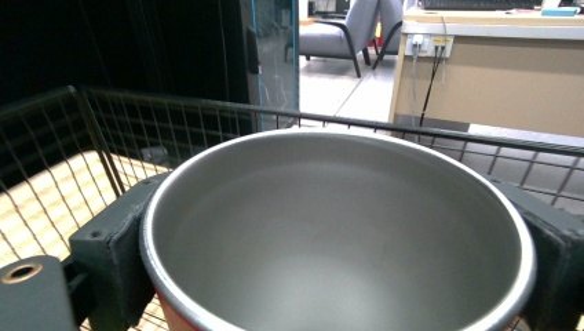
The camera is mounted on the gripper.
Give the 3D distance separating the spot at (x=266, y=50) and the spot at (x=427, y=42).
=> Around 2.4 feet.
Give the 3D distance separating the spot at (x=287, y=69) and the spot at (x=61, y=153).
=> Around 3.8 feet.
Give the 3D distance separating the spot at (x=568, y=76) and the spot at (x=203, y=72).
=> Around 4.5 feet.
